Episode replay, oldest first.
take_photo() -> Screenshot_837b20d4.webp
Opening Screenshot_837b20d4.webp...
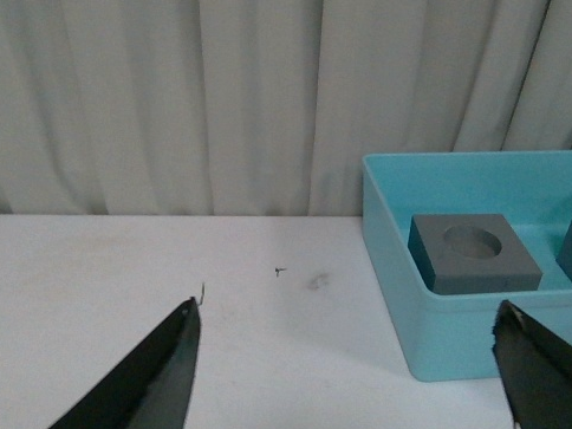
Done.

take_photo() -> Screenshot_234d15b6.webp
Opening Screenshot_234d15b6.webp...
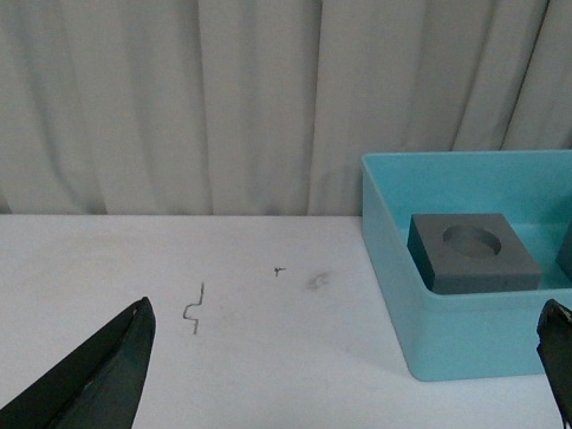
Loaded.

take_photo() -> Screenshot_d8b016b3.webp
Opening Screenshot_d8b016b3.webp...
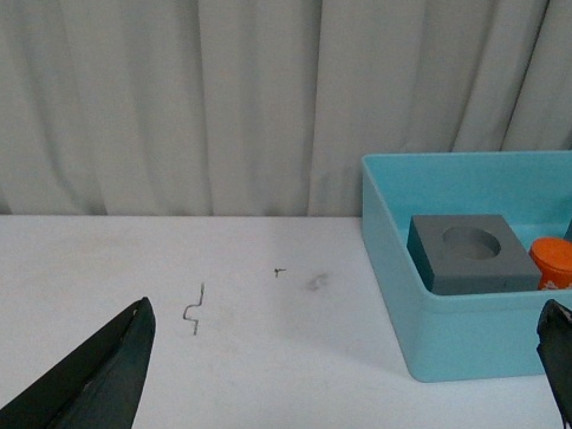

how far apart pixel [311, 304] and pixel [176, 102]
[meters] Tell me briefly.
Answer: Roughly 0.260 meters in a straight line.
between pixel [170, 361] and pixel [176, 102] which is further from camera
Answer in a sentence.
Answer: Pixel [176, 102] lies farther out.
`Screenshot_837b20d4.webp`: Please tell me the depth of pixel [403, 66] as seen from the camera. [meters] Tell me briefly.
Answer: Roughly 0.486 meters from the viewpoint.
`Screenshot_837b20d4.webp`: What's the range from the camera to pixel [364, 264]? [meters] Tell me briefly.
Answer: Depth: 0.530 meters.
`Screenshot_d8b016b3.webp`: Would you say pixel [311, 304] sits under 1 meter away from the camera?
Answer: Yep
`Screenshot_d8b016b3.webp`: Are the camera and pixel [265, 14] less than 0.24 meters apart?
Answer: Nope
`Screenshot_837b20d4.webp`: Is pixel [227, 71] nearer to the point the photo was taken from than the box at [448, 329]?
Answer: Nope
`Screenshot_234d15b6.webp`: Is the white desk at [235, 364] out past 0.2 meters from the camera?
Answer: Yep
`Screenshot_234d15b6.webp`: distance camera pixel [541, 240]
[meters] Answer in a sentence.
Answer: That's 0.566 meters.
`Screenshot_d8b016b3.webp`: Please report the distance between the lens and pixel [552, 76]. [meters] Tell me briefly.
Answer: Roughly 0.497 meters from the viewpoint.
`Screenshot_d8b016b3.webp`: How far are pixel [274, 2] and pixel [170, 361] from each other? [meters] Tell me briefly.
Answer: Close to 0.344 meters.
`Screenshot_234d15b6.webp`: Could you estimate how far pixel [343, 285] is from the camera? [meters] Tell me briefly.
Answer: 0.498 meters, roughly.
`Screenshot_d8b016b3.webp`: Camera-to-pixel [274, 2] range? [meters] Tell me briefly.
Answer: Close to 0.447 meters.
